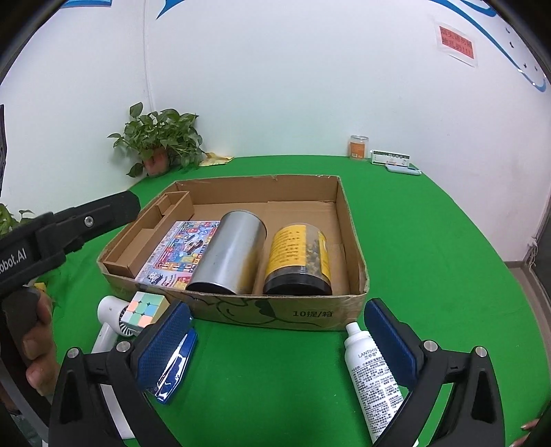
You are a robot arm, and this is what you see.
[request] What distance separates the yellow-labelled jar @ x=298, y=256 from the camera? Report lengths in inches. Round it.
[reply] 10 in
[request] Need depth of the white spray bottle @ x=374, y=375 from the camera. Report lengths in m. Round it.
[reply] 0.17 m
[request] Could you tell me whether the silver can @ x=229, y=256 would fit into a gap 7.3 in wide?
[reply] Yes
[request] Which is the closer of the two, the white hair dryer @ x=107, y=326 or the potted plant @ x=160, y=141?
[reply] The white hair dryer
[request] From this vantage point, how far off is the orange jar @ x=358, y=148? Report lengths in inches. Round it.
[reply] 32 in
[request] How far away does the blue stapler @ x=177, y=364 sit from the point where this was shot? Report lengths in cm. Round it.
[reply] 20 cm
